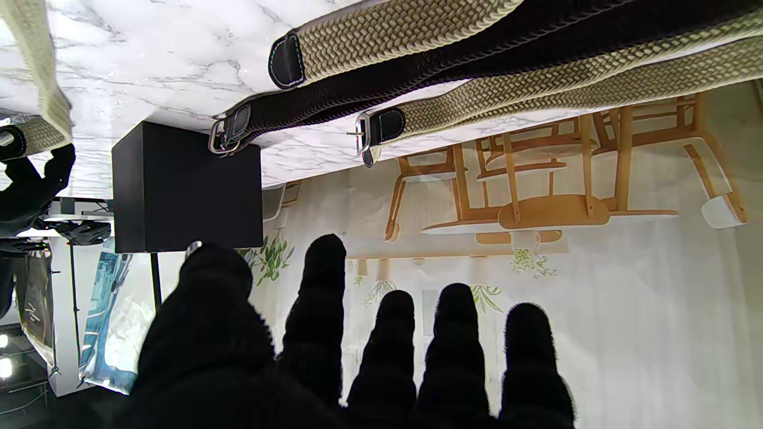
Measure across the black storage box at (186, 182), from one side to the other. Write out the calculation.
Real size: about 13.5 cm
Opposite edges: (185, 130), (189, 244)
Apparent size = sqrt((189 - 185)^2 + (244 - 130)^2) = 114 px
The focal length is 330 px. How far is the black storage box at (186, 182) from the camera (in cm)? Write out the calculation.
Depth = focal length * real size / apparent size = 330 * 13.5 / 114 = 39.1 cm
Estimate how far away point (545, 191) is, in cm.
60.0
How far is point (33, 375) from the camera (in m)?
4.069
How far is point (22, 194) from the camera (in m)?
0.341
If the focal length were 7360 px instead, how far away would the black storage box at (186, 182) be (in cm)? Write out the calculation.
Depth = focal length * real size / apparent size = 7360 * 13.5 / 114 = 871.6 cm
